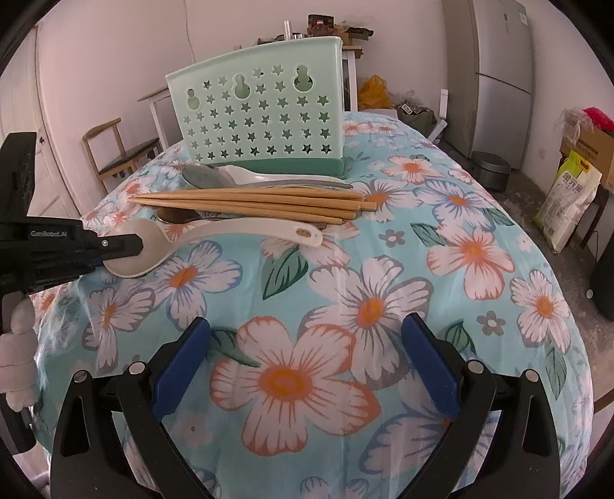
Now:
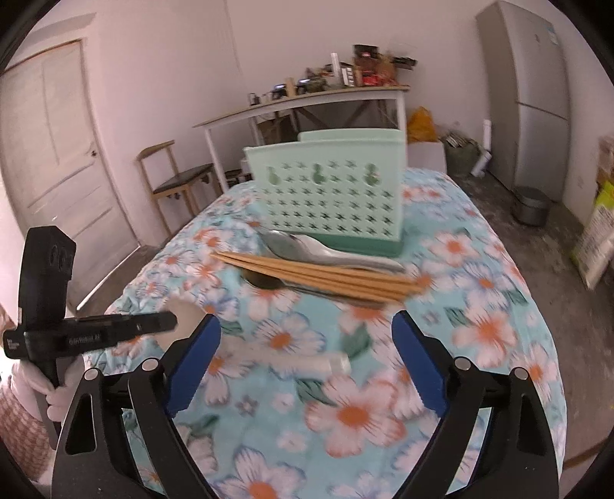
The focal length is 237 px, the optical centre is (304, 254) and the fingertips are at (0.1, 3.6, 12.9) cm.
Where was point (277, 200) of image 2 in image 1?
[198, 128]
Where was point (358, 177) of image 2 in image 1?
[288, 84]
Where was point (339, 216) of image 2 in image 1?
[268, 135]
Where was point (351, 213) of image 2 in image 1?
[282, 129]
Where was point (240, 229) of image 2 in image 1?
[163, 173]
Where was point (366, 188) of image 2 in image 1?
[297, 95]
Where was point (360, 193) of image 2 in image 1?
[291, 102]
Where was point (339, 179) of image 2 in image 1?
[266, 89]
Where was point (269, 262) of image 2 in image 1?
[184, 193]
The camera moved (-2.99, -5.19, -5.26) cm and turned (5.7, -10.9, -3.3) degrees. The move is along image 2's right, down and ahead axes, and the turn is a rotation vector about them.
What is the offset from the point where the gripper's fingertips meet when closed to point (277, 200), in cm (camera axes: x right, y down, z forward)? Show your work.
In image 1: (198, 128)
Lens distortion: too large to triangulate
Depth by eye: about 29.7 cm
Right of the camera = (x - centre x) * depth / focal length = (277 - 304) * 29.7 / 237 = -3.4 cm
Down from the camera = (y - centre y) * depth / focal length = (200 - 254) * 29.7 / 237 = -6.8 cm
From the fingertips = (right, down, depth) - fingertips = (-3.4, -6.8, 29.7) - (0.1, 3.6, 12.9) = (-3.5, -10.4, 16.8) cm
Would the fingertips close on that exact spot? no
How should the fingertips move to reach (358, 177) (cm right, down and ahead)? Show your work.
In image 1: (288, 84)
Lens distortion: too large to triangulate
Depth by eye: about 23.4 cm
Right of the camera: about 5.7 cm
Down from the camera: about -7.9 cm
From the fingertips = (right, down, depth) - fingertips = (5.7, -7.9, 23.4) - (0.1, 3.6, 12.9) = (5.6, -11.5, 10.5) cm
Would the fingertips close on that exact spot? no
